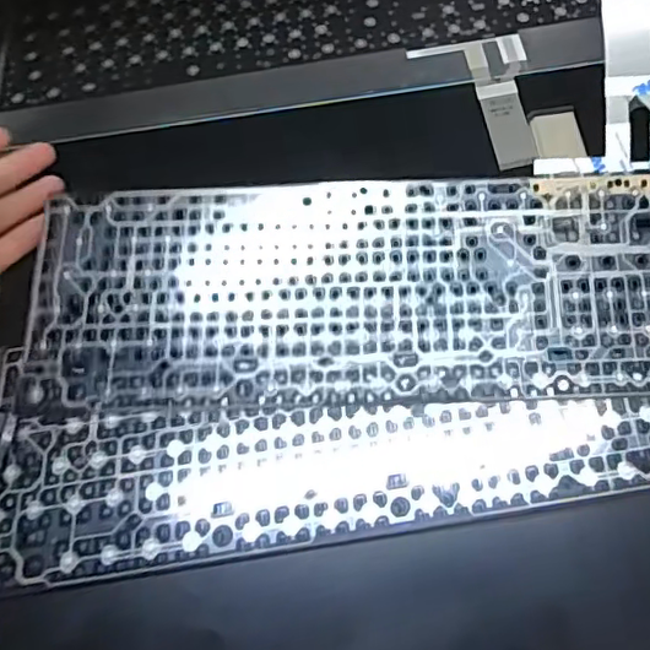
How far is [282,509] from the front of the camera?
0.366m

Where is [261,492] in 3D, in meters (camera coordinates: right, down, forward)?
(-0.027, 0.077, 0.371)

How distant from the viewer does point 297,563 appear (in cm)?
35.7

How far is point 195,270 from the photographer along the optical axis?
39.9cm

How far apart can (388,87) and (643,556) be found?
1.024 ft

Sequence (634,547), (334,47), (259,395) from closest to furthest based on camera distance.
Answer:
(634,547) < (259,395) < (334,47)

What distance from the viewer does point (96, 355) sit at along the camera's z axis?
40.4 cm

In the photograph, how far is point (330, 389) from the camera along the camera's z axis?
380 millimetres

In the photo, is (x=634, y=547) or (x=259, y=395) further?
(x=259, y=395)

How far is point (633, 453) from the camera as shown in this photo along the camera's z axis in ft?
1.132

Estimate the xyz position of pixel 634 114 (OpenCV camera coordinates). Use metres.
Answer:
(0.172, -0.116, 0.345)

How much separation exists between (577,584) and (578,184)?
20.0cm

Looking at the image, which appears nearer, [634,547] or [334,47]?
[634,547]

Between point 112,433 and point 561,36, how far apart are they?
0.375 meters

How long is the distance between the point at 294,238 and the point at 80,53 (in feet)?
0.801

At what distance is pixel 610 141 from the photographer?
0.354 m

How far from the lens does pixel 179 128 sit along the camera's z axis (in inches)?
18.28

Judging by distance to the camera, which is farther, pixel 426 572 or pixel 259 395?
pixel 259 395

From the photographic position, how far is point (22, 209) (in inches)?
17.45

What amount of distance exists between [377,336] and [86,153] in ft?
0.757

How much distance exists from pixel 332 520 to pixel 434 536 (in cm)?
5.0

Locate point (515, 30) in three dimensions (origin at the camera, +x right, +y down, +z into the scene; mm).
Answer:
(137, -212, 449)

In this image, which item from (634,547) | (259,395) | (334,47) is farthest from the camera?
(334,47)
